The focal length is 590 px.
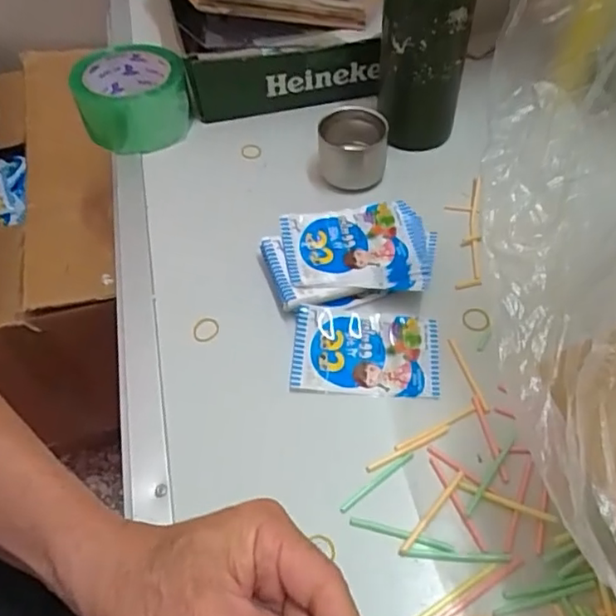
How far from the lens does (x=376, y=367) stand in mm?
416

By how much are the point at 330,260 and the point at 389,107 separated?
0.566 ft

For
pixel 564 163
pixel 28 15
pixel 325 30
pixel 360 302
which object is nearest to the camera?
pixel 564 163

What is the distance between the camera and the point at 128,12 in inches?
31.48

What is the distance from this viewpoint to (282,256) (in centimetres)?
45.9

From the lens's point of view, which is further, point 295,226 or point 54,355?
point 54,355

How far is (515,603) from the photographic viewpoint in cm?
31.9

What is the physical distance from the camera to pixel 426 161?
559 millimetres

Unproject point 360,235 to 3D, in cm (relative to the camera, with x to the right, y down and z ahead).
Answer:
(4.2, -5.8, 46.3)

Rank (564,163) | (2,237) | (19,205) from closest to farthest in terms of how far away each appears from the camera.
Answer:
(564,163) → (2,237) → (19,205)

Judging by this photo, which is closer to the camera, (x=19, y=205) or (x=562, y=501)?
(x=562, y=501)

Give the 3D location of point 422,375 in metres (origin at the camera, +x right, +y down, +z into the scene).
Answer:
(0.081, 0.047, 0.410)

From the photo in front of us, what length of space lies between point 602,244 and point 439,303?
0.179 meters

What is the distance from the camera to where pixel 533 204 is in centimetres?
27.9

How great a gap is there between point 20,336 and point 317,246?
1.228 ft

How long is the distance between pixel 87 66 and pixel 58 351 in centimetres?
29.6

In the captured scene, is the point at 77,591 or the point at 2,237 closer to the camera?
the point at 77,591

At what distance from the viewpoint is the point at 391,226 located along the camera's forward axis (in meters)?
0.465

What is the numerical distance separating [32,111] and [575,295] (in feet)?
3.030

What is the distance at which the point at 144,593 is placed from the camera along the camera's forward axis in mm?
244

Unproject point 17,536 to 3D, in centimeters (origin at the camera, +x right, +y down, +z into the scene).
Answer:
(-13.6, 10.7, 27.8)

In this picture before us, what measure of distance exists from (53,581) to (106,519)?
0.033m

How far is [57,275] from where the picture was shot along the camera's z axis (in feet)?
2.339
